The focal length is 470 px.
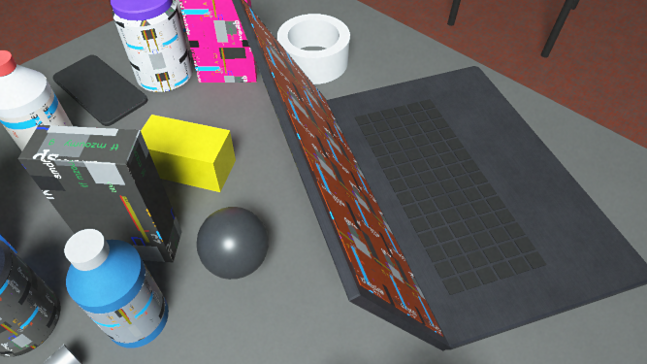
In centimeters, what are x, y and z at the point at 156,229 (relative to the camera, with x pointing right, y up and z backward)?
(-16.5, -4.7, -46.1)

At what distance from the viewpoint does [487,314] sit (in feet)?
1.574

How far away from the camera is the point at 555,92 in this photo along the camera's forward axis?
1.732m

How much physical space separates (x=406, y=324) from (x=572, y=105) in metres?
1.599

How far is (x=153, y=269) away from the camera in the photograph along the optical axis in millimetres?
511

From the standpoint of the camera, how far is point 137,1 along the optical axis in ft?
1.916

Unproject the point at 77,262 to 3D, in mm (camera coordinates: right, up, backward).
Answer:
(-188, -62, -354)

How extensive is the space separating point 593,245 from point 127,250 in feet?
1.552

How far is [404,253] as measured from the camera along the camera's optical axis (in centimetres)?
51.7

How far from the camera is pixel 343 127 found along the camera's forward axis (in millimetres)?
627

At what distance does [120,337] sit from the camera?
1.431 ft

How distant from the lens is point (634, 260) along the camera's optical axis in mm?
519

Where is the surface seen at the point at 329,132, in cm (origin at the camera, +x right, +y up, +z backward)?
(0.6, 5.4, -51.7)

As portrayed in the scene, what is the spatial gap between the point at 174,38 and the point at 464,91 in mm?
406

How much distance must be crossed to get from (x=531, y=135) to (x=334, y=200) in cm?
37.7

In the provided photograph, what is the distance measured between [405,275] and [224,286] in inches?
7.45

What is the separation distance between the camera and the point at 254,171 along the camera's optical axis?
59.6 cm
